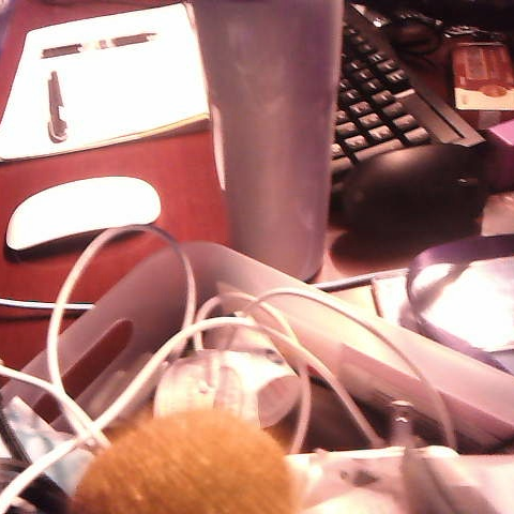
To bring the dark keyboard at pixel 388,102 to the white mouse, is the motion to the right or to the left in the image? Answer: Left.
Which way, up or down in the image, would the dark keyboard at pixel 388,102 have to slide to end up at the white mouse? Answer: Down.
If a person carried the dark keyboard at pixel 388,102 to the kiwi, would they be moving it farther from the camera or closer to the camera? Answer: Closer.
Answer farther or closer: relative to the camera, which way must the white mouse move to reach the kiwi? Answer: Closer.
Horizontally in the photo, is the path from the white mouse to the kiwi to the right or to the left? Answer: Right.
